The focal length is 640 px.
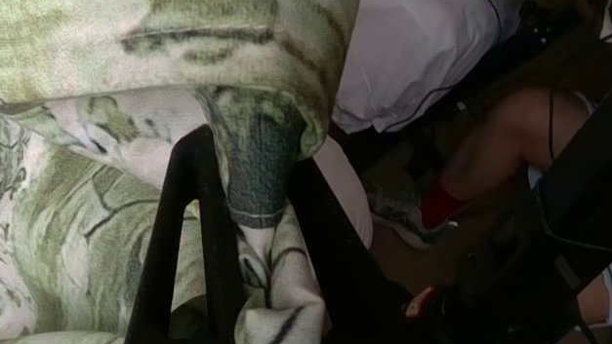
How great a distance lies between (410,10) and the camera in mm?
1207

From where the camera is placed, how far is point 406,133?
1.397 m

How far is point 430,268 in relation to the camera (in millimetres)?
1614

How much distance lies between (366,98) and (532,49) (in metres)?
0.339

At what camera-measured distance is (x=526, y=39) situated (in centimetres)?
137.0

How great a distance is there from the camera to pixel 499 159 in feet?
4.530

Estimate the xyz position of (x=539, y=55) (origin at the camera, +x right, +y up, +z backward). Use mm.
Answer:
(447, 231, -1349)

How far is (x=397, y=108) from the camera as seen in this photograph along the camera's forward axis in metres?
1.326

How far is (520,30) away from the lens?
4.584 feet

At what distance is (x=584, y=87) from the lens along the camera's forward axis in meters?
1.311

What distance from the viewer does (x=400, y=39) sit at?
48.60 inches

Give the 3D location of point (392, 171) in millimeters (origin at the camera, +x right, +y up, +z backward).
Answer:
(220, 3, -1763)

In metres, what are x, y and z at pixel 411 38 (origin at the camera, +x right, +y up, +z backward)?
(0.186, 0.249, -1.226)
